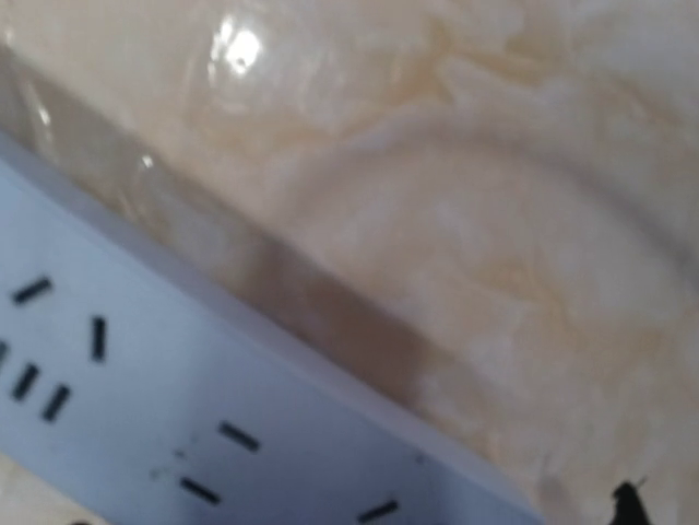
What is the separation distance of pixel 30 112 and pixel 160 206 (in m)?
0.035

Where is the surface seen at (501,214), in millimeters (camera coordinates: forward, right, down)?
(119, 34, -10)

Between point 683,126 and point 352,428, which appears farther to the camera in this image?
point 683,126

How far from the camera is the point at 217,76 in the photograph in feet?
0.359

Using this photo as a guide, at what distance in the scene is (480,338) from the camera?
0.121 m

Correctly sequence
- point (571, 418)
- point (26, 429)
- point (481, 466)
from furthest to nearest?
point (571, 418), point (481, 466), point (26, 429)

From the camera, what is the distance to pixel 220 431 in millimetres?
88

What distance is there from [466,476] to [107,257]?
0.071 meters

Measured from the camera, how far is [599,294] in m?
0.123

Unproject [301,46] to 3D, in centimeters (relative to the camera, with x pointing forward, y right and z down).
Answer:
(11.1, -0.9, -4.5)

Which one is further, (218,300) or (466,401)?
(466,401)

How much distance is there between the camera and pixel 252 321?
0.341 ft

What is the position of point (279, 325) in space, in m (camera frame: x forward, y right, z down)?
(0.116, -0.014, 0.013)

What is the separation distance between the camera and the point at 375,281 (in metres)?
0.117

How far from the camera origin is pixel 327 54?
11.1 cm

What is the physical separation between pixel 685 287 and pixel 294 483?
10.5 centimetres

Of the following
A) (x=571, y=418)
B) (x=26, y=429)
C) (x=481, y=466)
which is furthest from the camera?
(x=571, y=418)

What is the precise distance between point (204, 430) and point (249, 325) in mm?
20

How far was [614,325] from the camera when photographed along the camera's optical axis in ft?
0.409

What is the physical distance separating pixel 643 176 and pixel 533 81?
35 mm

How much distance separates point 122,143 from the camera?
0.109 meters
